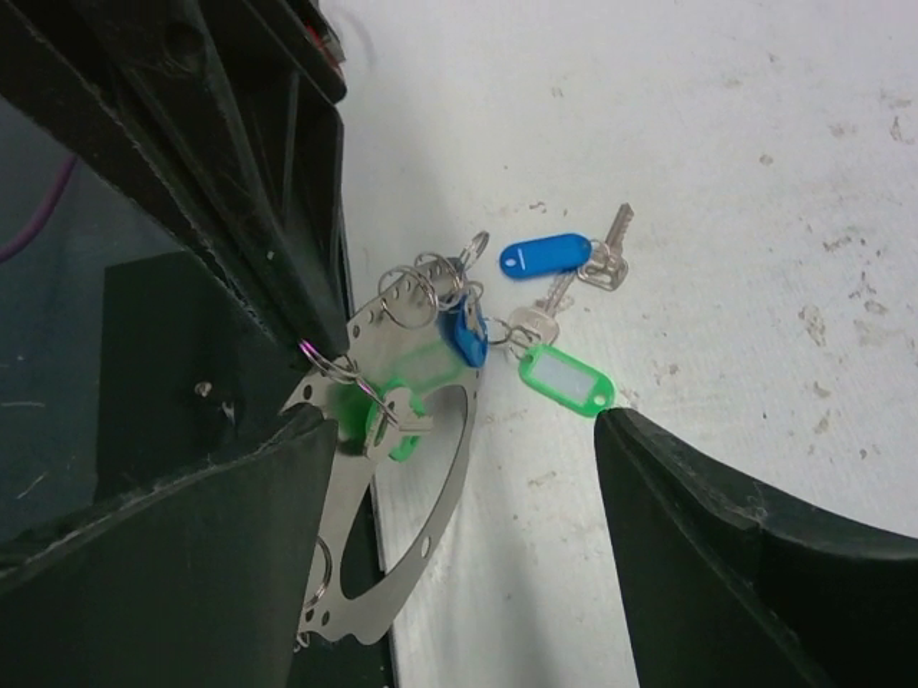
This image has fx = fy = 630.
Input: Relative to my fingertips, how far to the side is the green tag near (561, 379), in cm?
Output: 4.6 cm right.
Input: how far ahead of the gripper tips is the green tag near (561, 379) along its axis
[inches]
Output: 4.0 in.
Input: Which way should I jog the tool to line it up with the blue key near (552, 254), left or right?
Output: Right.
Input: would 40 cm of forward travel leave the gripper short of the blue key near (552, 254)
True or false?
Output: False.
